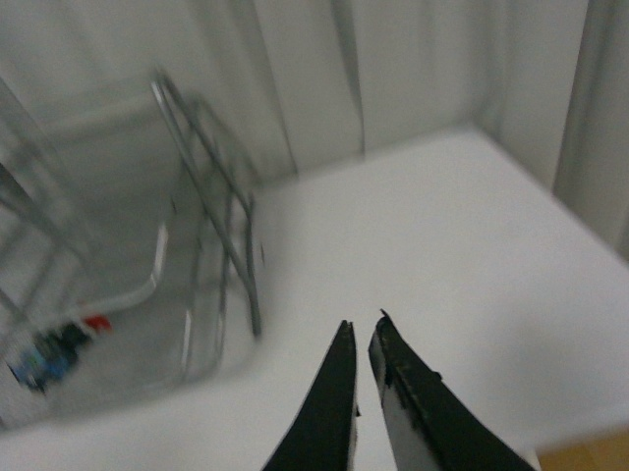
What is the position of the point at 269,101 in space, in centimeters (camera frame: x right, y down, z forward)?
(-6.8, -20.9, 58.7)

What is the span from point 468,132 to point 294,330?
48.1 centimetres

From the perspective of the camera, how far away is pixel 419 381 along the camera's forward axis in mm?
75

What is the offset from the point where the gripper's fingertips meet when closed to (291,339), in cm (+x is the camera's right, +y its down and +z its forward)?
(-3.6, 9.4, 36.2)

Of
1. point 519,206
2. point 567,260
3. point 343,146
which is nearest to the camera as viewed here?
point 567,260

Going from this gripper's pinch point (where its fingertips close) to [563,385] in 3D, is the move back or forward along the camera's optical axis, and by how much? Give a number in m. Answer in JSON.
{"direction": "forward", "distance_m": 0.252}

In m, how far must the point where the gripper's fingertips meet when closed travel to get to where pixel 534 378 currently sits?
0.346

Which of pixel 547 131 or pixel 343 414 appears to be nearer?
pixel 343 414

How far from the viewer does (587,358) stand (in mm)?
365

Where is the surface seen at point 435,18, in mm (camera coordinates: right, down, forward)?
(169, -312, 544)

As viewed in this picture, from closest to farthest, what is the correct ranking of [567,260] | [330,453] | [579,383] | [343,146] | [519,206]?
[330,453] < [579,383] < [567,260] < [519,206] < [343,146]

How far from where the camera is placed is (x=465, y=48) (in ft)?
1.916

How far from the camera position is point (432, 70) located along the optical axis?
0.597 m

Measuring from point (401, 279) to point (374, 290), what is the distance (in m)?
0.037

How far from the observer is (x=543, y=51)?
539 mm

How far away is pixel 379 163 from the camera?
0.694 m

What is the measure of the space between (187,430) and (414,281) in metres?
0.308

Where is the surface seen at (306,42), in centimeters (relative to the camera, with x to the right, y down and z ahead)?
(-1.2, -27.3, 53.7)

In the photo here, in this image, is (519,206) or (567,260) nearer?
(567,260)

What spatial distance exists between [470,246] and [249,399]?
330 mm

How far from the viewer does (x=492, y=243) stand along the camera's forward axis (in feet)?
1.646

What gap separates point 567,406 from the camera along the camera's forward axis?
0.339m

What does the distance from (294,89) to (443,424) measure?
1.888 feet

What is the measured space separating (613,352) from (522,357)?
7.9cm

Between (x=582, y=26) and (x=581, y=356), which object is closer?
(x=581, y=356)

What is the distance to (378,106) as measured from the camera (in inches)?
24.51

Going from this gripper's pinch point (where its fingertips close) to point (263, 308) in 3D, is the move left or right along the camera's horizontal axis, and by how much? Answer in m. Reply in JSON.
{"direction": "left", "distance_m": 0.073}
